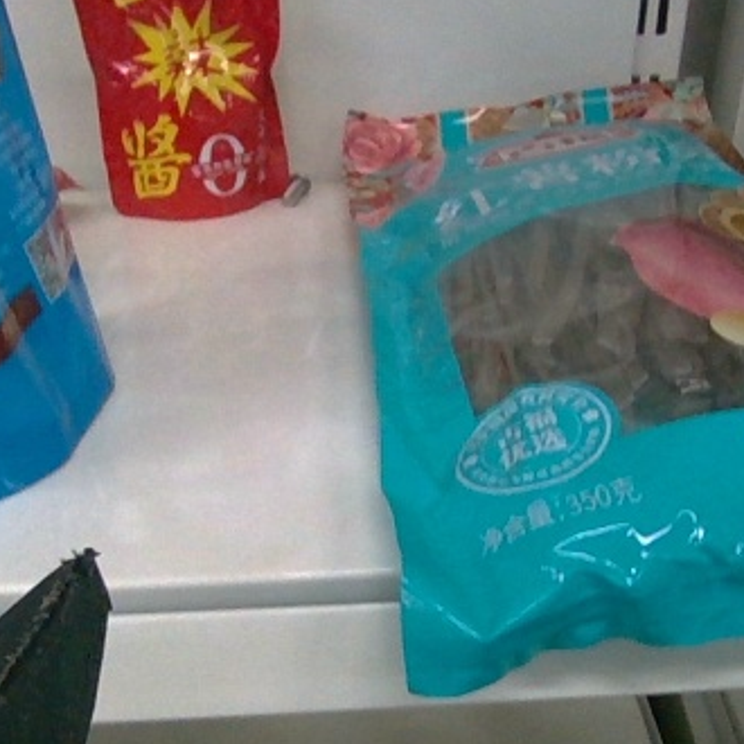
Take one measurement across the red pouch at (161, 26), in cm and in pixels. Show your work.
Actual span ≈ 9.5 cm
Edges: (83, 43), (277, 2)
Span in pixels = sqrt((277 - 83)^2 + (43 - 2)^2) = 198 px
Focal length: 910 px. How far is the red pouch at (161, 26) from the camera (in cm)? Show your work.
Distance from the camera = focal length * actual span / span in pixels = 910 * 9.5 / 198 = 43.7 cm
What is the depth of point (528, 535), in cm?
21.0
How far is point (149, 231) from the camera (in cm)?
45.8
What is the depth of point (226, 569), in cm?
23.8
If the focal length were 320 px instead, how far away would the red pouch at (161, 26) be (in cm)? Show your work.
Distance from the camera = focal length * actual span / span in pixels = 320 * 9.5 / 198 = 15.4 cm
